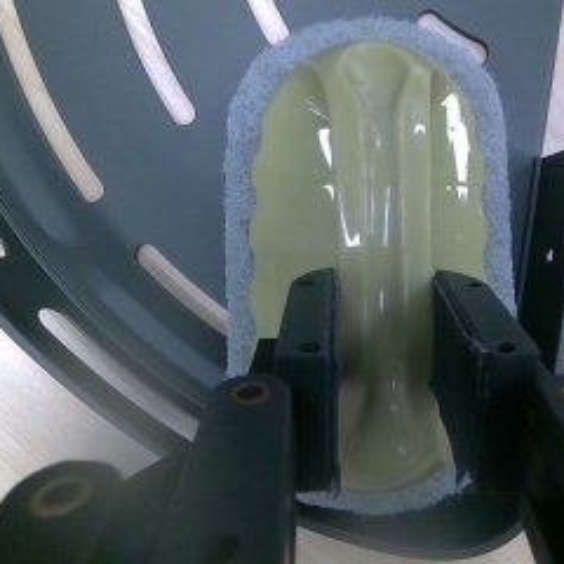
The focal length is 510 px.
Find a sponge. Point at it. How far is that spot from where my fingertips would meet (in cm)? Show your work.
Where the fingertips would meet: at (380, 311), depth: about 11.2 cm
Sponge: at (367, 191), depth: about 10.0 cm
Forward = object depth - fingertip depth = 10.0 - 11.2 = -1.2 cm
Right of the fingertips: about -0.3 cm
Down from the fingertips: about -2.4 cm
Distance = sqrt(forward^2 + right^2 + down^2) = sqrt((-1.2)^2 + (-0.3)^2 + (-2.4)^2) = 2.7 cm
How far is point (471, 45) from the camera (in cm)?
16.8
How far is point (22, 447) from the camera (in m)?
0.182
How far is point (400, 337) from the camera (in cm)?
10.2
